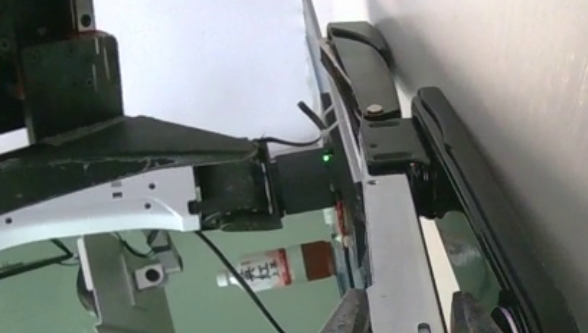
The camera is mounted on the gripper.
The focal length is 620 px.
<question>Distance from camera: which is greater, point column 561, row 195 or point column 244, row 218? Answer in a sentence.</question>
<answer>Point column 244, row 218 sits farther back.</answer>
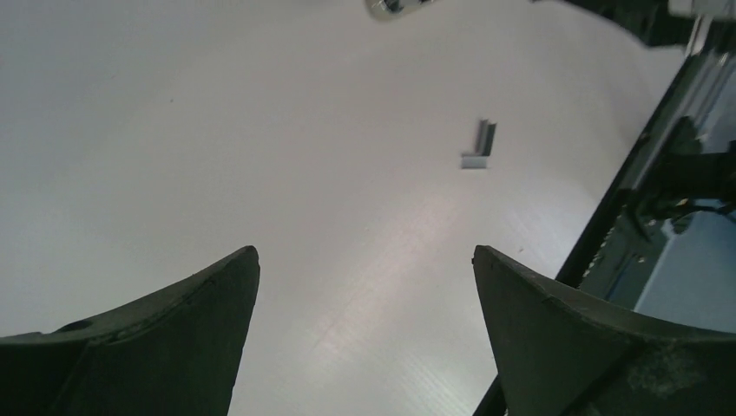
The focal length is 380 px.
<question>Distance from camera: which is greater, point column 259, row 79 or point column 466, row 88? Answer in a sentence.</question>
<answer>Point column 466, row 88 sits farther back.</answer>
